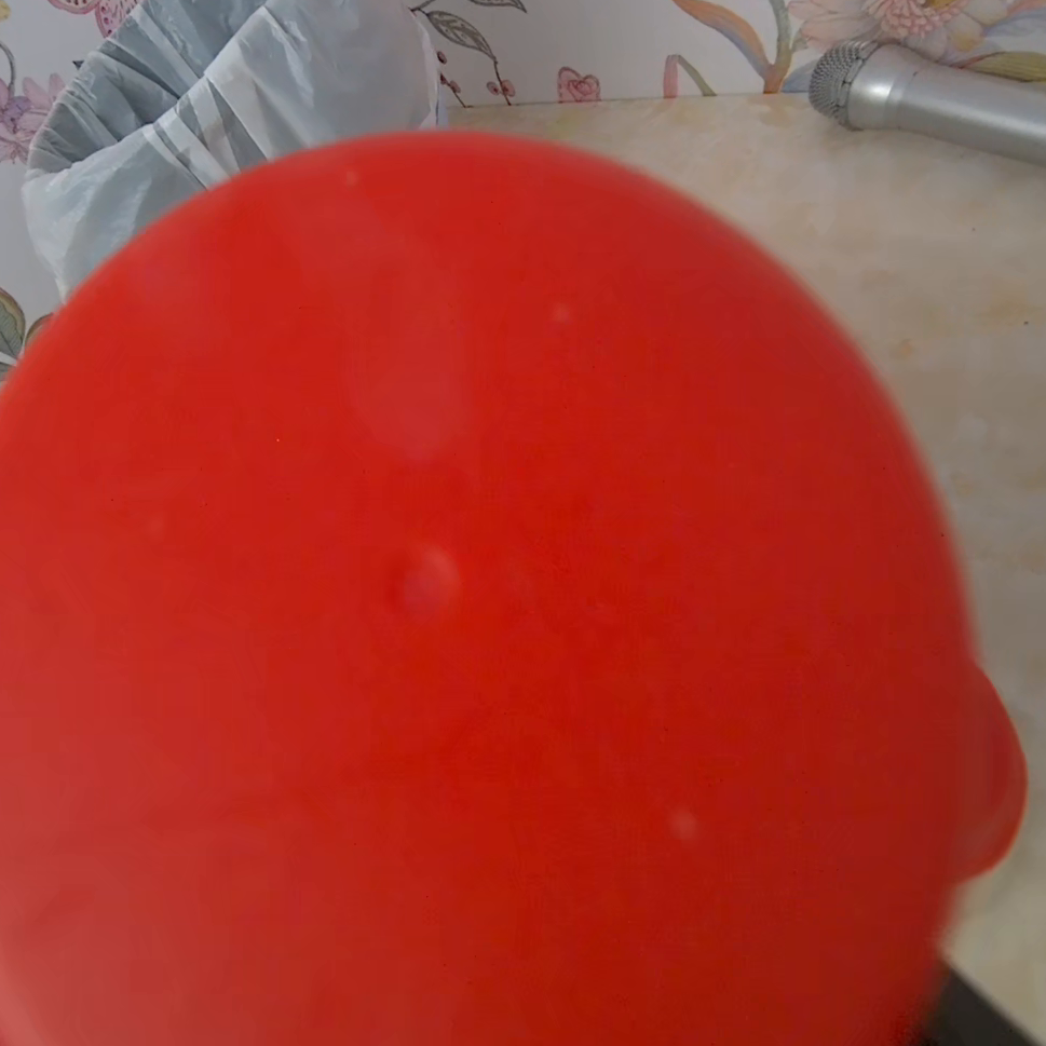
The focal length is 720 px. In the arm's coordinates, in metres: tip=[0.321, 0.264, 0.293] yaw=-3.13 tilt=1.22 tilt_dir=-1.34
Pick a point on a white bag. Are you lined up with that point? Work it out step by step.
White bag: pixel (270, 55)
Spot straight below the gripper: (788, 1015)
Offset right in the image ≈ -0.087 m
Offset up in the image ≈ 0.326 m
Image right, in the arm's axes = (cos(yaw), sin(yaw)) = (cos(-3.13), sin(-3.13)) = (-1.000, -0.012)
Image up, in the arm's axes = (-sin(yaw), cos(yaw)) = (0.012, -1.000)
Move = offset right × image right + offset up × image up = -0.087 × (-1.000, -0.012) + 0.326 × (0.012, -1.000) = (0.091, -0.325) m
New position = tip + move = (0.321, 0.264) + (0.091, -0.325) = (0.412, -0.061) m
Length of the move = √(0.091² + (-0.325)²) = 0.337 m
Lined up (within 0.02 m)? 0.337 ≥ 0.02, so no
